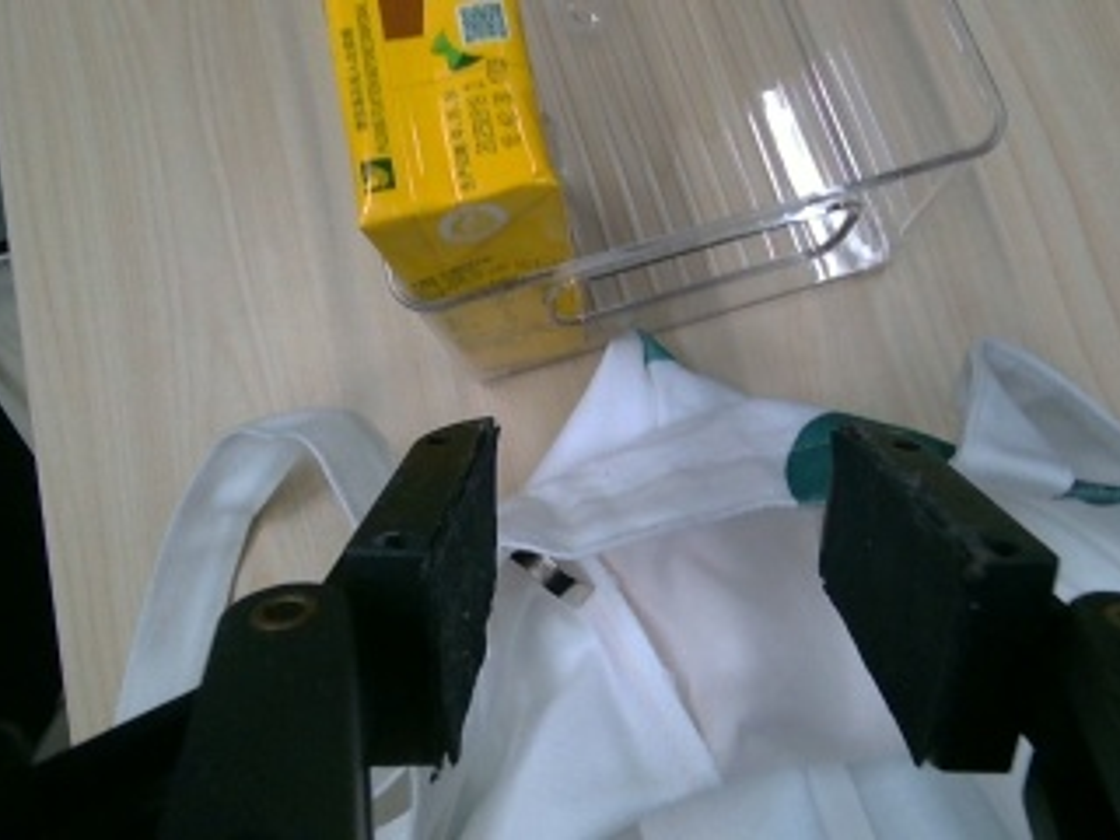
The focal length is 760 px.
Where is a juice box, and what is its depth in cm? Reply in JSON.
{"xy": [460, 211], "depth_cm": 15.0}
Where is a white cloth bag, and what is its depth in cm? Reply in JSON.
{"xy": [677, 712], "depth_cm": 19.7}
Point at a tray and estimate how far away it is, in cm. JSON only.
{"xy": [764, 124], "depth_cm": 27.1}
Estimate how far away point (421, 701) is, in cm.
7.4
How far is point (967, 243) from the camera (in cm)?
25.9
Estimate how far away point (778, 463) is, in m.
0.185
